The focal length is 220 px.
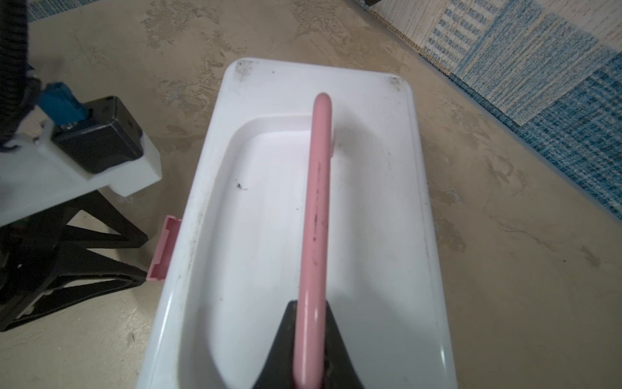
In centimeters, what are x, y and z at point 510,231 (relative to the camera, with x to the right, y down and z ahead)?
(24.1, 4.4, 26.0)

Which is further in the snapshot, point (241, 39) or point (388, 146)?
point (241, 39)

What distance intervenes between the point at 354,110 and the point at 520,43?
0.32 metres

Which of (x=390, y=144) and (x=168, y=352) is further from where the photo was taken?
(x=390, y=144)

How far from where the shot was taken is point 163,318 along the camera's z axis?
3.80 inches

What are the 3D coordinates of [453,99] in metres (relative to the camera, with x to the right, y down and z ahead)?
(0.223, -0.133, 0.336)

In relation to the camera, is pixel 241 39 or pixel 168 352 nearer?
pixel 168 352

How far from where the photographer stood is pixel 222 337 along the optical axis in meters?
0.10

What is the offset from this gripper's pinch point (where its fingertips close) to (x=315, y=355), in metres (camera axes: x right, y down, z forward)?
(0.003, -0.008, -0.033)

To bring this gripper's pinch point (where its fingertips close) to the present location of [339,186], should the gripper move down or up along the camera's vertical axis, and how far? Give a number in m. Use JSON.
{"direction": "up", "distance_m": 0.053}

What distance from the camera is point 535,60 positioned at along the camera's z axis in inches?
11.39

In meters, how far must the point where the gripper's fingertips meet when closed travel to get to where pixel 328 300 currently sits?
0.01

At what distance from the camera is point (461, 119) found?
0.32 meters

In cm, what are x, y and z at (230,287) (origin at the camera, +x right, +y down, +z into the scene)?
(-3.9, 4.6, 11.2)

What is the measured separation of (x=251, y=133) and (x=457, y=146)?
293 mm

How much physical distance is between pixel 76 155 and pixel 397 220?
0.17m

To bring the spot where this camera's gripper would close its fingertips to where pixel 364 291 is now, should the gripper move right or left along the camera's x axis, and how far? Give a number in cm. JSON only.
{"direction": "right", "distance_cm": 2.8}

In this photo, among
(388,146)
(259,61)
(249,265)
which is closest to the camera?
(249,265)

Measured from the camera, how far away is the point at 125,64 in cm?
32.2

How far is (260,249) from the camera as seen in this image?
0.394 feet

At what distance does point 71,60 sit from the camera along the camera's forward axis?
1.046ft

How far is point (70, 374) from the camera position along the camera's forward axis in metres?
0.18

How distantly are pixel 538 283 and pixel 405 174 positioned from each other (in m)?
0.24

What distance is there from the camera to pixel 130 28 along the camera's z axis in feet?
1.16

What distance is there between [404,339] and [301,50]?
38.2cm

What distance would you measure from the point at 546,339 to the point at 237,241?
12.39 inches

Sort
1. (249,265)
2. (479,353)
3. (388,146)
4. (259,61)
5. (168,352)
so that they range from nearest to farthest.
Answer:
1. (168,352)
2. (249,265)
3. (388,146)
4. (259,61)
5. (479,353)
